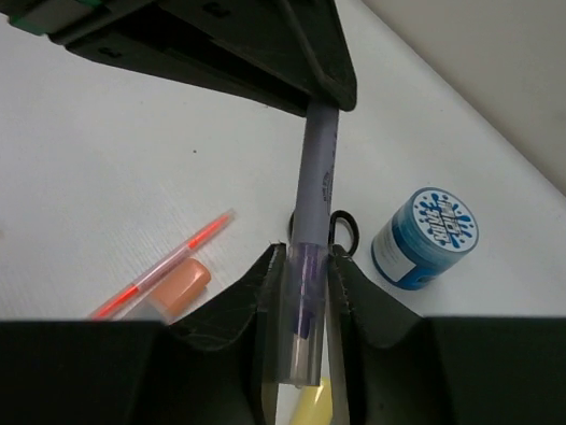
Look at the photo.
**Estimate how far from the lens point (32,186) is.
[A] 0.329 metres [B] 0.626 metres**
A

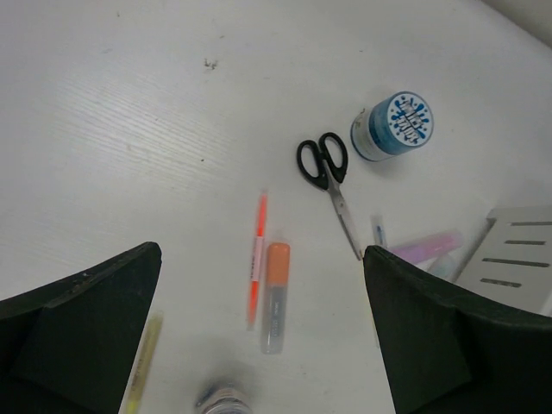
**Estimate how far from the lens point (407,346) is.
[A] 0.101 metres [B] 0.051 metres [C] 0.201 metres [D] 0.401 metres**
A

